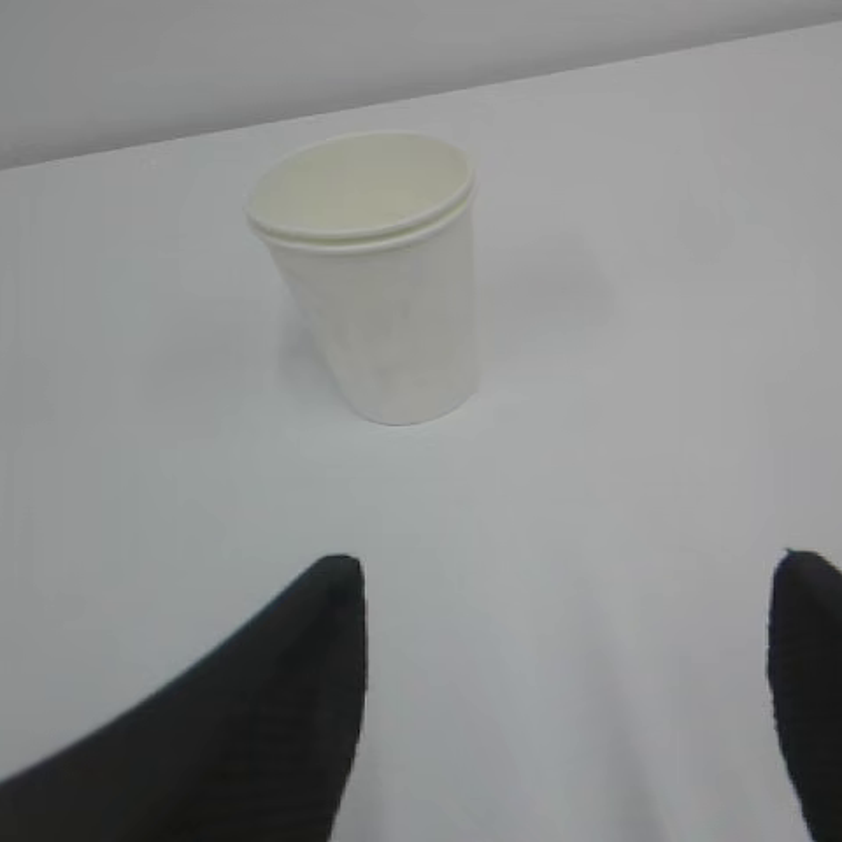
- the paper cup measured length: 101 mm
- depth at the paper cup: 268 mm
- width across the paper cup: 63 mm
